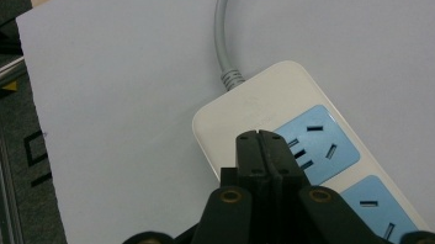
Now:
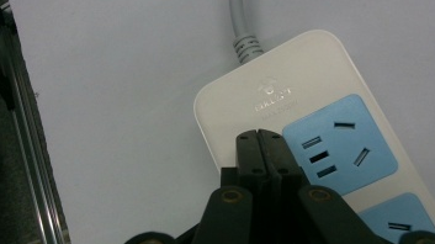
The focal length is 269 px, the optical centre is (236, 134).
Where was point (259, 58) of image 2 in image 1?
[243, 84]
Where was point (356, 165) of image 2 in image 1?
[328, 158]
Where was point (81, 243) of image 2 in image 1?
out of view
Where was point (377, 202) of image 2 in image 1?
[349, 186]
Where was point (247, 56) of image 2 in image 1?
[232, 85]
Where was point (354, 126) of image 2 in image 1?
[322, 128]
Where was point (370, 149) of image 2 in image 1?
[337, 145]
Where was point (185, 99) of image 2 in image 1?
[182, 126]
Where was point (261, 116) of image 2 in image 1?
[249, 128]
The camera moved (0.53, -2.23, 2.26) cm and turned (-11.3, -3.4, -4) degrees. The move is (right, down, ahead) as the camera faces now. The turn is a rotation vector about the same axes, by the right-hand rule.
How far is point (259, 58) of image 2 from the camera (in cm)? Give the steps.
Same point in image 1: (243, 84)
Lens distortion: small
Without the rotation = (243, 84) rotated by (11.3, 3.4, 4) degrees = (266, 27)
Parallax in y = 27 - 58 = -31 px
Pixels from centre = 27 - 134 = -107 px
Depth = (focal length × move down - pixels from centre × move ahead) / parallax = (269 × (-2.23) - (-107) × 2.26) / (-31) = (-599.87 - (-241.82)) / (-31) = -358.05 / (-31) = 11.6 cm
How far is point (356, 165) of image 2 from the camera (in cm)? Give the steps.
Same point in image 1: (328, 158)
Lens distortion: small
Without the rotation = (328, 158) rotated by (11.3, 3.4, 4) degrees = (346, 112)
Parallax in y = 112 - 165 = -53 px
Pixels from centre = 112 - 134 = -22 px
Depth = (focal length × move down - pixels from centre × move ahead) / parallax = (269 × (-2.23) - (-22) × 2.26) / (-53) = (-599.87 - (-49.72)) / (-53) = -550.15 / (-53) = 10.4 cm
